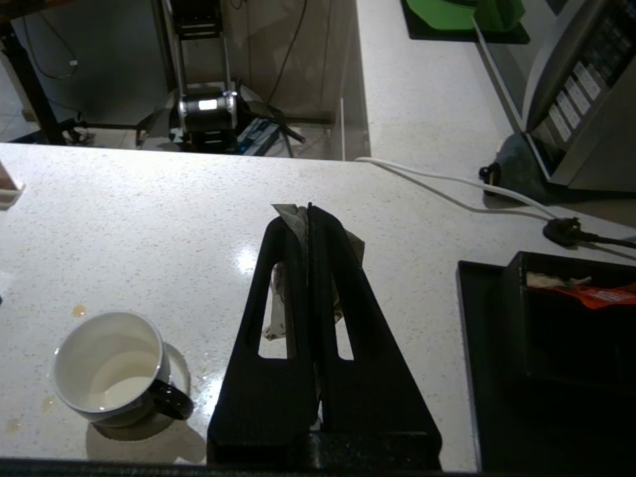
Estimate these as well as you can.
Wider than 0.07 m? I mean the cup. Format: JSON
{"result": true}
Please tell me the depth of the cup as seen from the camera. Measure in m. Format: JSON
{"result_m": 0.417}
